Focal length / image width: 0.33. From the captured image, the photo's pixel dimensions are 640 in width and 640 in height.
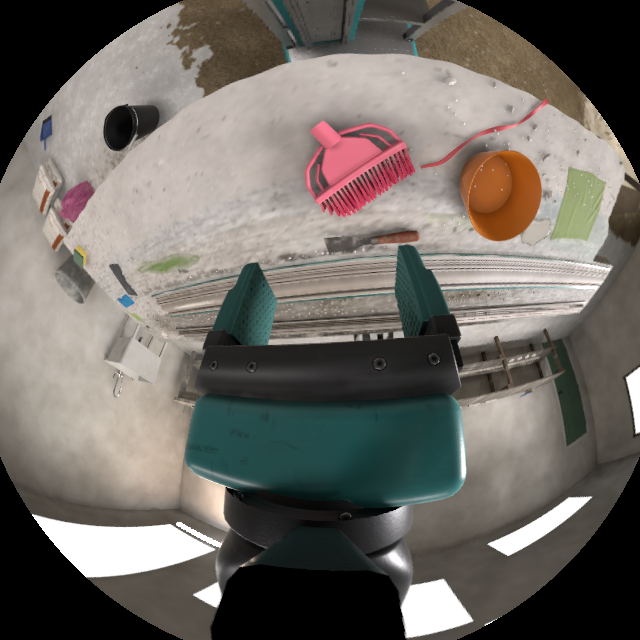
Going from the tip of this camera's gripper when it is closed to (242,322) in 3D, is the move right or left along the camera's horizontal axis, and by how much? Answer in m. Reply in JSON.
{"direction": "left", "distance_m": 0.045}

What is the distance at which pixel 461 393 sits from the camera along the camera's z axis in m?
2.359

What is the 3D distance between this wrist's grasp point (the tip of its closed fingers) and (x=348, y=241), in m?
0.358

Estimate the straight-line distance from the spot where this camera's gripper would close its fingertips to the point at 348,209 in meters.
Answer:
0.296

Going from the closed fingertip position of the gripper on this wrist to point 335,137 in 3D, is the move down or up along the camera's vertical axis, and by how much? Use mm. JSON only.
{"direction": "up", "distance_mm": 265}

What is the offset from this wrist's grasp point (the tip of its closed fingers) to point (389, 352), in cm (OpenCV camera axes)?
(1.6, 3.8, -6.5)

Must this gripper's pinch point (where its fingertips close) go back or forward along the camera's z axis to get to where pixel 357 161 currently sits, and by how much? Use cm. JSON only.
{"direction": "forward", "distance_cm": 15.4}

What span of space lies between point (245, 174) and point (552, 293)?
1.125 meters

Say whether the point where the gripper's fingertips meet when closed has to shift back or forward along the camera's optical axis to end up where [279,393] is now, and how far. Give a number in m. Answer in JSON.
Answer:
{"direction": "back", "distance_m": 0.066}

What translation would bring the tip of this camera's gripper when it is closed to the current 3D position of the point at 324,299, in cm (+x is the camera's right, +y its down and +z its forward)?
(0.7, -3.2, 48.4)

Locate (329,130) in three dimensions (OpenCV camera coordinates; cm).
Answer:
(1.5, -30.2, 23.7)

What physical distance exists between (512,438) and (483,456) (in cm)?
56.8

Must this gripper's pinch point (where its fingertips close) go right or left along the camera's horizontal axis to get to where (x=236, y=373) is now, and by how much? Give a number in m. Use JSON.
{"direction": "left", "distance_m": 0.036}

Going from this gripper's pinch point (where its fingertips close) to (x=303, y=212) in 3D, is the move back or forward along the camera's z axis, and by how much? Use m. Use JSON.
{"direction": "forward", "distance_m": 0.272}

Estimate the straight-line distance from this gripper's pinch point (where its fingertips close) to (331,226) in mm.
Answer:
346

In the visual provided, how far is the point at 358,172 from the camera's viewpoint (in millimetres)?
295

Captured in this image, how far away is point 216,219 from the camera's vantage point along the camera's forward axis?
40.8 centimetres

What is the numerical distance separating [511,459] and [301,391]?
358.3cm

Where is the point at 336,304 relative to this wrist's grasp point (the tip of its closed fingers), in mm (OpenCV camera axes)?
(44, -20, 513)

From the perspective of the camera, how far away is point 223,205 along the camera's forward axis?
380 millimetres
